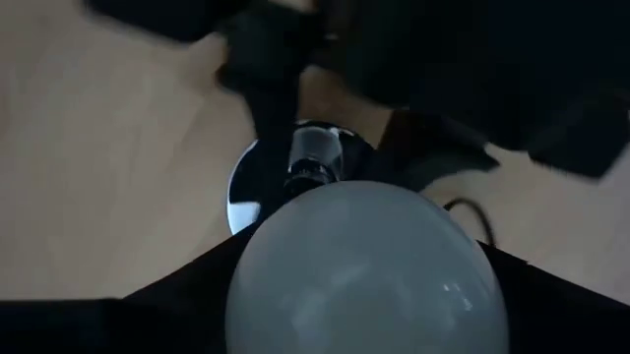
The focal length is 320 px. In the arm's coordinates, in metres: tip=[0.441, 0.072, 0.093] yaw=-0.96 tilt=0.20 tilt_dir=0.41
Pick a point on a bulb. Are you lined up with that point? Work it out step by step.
Bulb: pixel (364, 270)
Spot straight below the gripper: (347, 232)
Gap right in the image: about -0.003 m
Gap up in the image: about 0.008 m (measured parallel to the ground, though from here the point appears below the landing spot)
Image right, in the arm's axes = (cos(yaw), sin(yaw)) = (cos(-0.96), sin(-0.96)) = (0.574, -0.819)
Image up, in the arm's axes = (-sin(yaw), cos(yaw)) = (0.819, 0.574)
Move = gap right * image right + gap up * image up = -0.003 * (0.574, -0.819) + 0.008 * (0.819, 0.574) = (0.005, 0.007) m
New position = tip + move = (0.441, 0.072) + (0.005, 0.007) = (0.446, 0.079) m
Distance to move = sqrt(0.005^2 + 0.007^2) = 0.009 m
Lined up (within 0.02 m)? 0.009 < 0.02, so yes
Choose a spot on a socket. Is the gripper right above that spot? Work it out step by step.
Socket: pixel (311, 172)
Spot straight below the gripper: (347, 232)
Gap right in the image: about -0.011 m
Gap up in the image: about 0.011 m
Image right, in the arm's axes = (cos(yaw), sin(yaw)) = (cos(-0.96), sin(-0.96)) = (0.574, -0.819)
Image up, in the arm's axes = (-sin(yaw), cos(yaw)) = (0.819, 0.574)
Move = gap right * image right + gap up * image up = -0.011 * (0.574, -0.819) + 0.011 * (0.819, 0.574) = (0.003, 0.015) m
New position = tip + move = (0.441, 0.072) + (0.003, 0.015) = (0.444, 0.087) m
Distance to move = sqrt(0.003^2 + 0.015^2) = 0.015 m
Lined up (within 0.02 m)? 0.015 < 0.02, so yes
